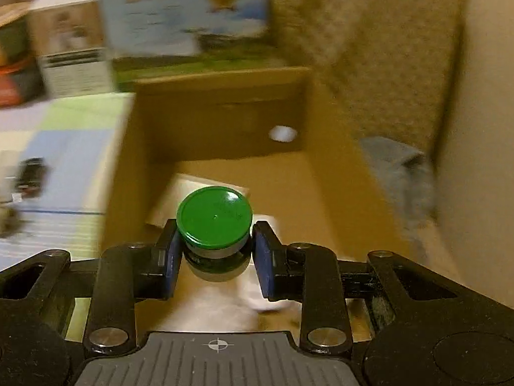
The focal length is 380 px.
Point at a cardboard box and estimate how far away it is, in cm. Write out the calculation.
Location: (169, 16)
Edge pixels: (105, 27), (268, 8)
Size in the image = √((268 - 105)² + (27 - 8)²) = 164 px
Actual size ≈ 27.2 cm
Depth = focal length · actual size / size in the image = 380 · 27.2 / 164 = 63.0 cm
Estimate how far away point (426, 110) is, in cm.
77.9
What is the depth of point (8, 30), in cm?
55.5
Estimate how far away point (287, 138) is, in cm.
49.5
